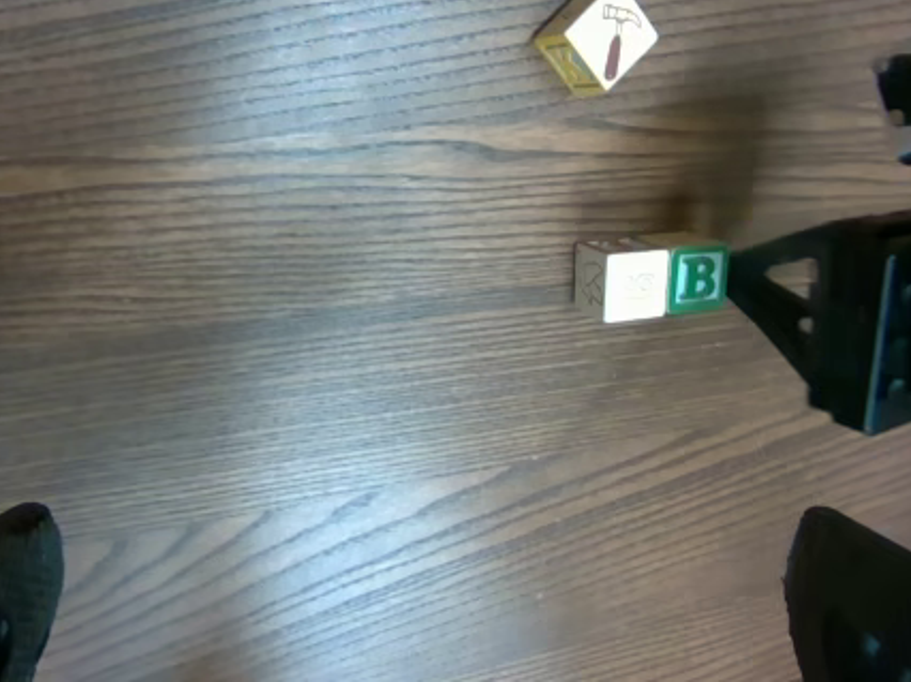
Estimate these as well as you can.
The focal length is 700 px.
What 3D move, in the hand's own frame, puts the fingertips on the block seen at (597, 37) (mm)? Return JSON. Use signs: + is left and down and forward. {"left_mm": -71, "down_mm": -45, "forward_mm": 212}
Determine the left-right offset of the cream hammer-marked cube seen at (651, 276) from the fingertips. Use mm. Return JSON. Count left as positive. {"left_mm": -103}
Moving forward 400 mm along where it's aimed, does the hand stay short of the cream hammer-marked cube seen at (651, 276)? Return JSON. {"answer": false}
